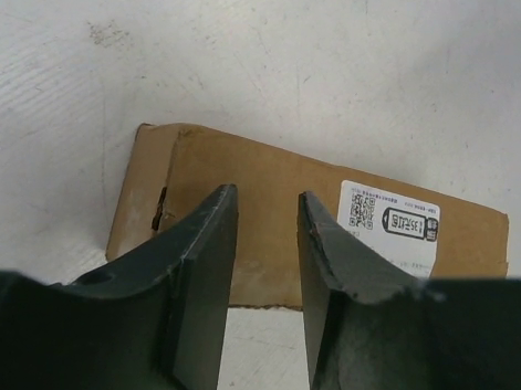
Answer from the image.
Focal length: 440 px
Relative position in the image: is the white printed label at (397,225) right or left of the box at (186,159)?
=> right
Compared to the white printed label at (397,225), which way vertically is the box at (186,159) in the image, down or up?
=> up
